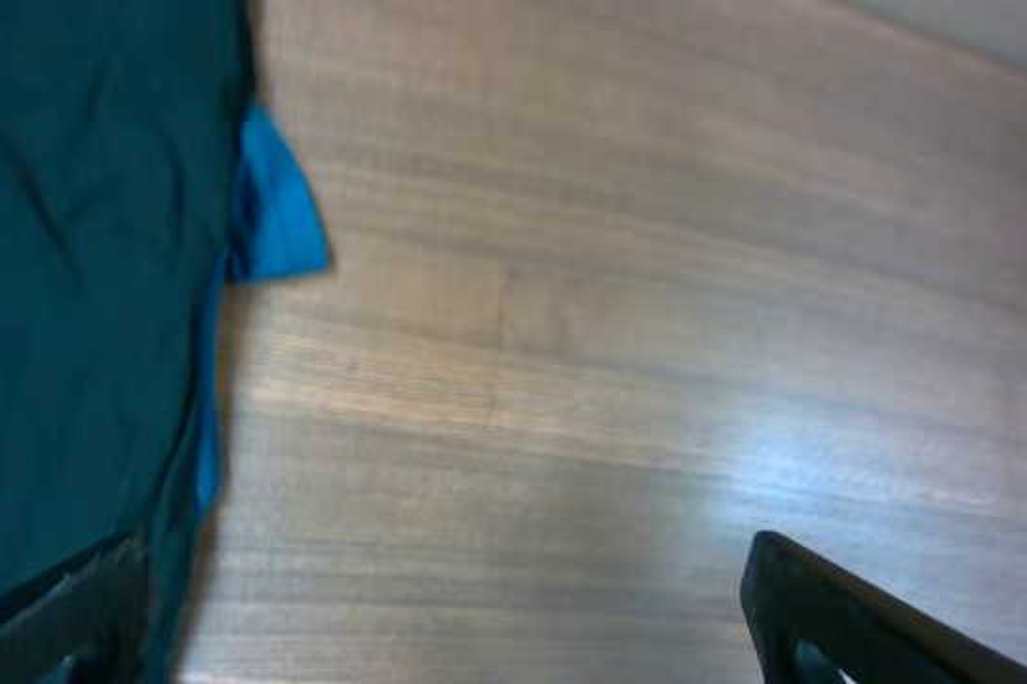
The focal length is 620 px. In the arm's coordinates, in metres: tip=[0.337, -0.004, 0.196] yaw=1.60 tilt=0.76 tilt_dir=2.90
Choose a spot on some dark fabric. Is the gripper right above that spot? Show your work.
Dark fabric: at (44, 113)
Where the gripper would land: (340, 528)
Error right in the picture ~ -0.138 m
Error up in the picture ~ 0.170 m
Picture right, in the arm's axes = (cos(yaw), sin(yaw)) = (cos(1.60), sin(1.60)) = (-0.029, 1.000)
Picture up, in the arm's axes = (-sin(yaw), cos(yaw)) = (-1.000, -0.029)
Move = error right * picture right + error up * picture up = -0.138 * (-0.029, 1.000) + 0.170 * (-1.000, -0.029) = (-0.166, -0.143) m
New position = tip + move = (0.337, -0.004) + (-0.166, -0.143) = (0.171, -0.147) m
Distance to move = sqrt((-0.166)**2 + (-0.143)**2) = 0.219 m
Lined up (within 0.02 m)? 0.219 >= 0.02, so no
